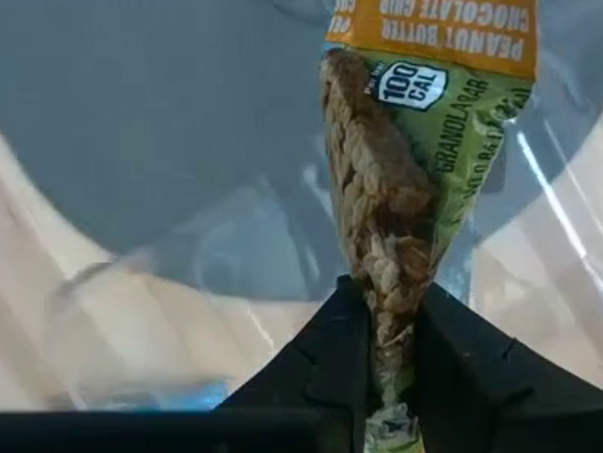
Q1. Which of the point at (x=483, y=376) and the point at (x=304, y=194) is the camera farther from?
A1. The point at (x=304, y=194), by depth.

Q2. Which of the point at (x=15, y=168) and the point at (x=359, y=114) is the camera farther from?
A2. The point at (x=15, y=168), by depth.

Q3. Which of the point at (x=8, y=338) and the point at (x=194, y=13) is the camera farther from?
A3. The point at (x=8, y=338), by depth.

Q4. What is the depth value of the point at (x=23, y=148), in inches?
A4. The point at (x=23, y=148) sits about 12.5 inches away.

